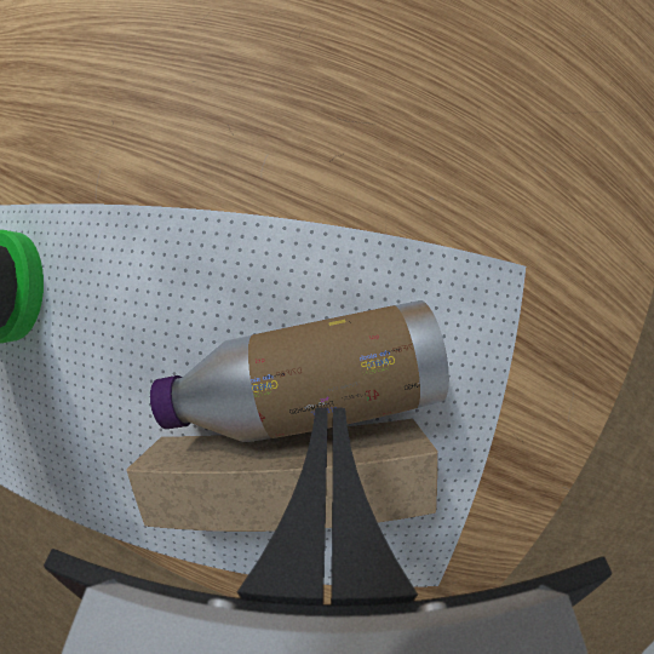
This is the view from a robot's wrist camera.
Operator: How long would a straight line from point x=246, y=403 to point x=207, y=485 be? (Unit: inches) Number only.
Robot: 2
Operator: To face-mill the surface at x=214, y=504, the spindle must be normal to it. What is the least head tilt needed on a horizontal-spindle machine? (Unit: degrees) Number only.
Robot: 90
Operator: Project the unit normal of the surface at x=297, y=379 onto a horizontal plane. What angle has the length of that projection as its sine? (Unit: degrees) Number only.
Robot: 13
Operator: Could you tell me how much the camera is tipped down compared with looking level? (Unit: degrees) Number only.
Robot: 85
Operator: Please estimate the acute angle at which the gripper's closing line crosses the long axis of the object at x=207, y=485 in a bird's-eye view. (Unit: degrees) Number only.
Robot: 6
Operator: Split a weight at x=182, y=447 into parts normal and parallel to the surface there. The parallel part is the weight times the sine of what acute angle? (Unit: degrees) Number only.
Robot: 90
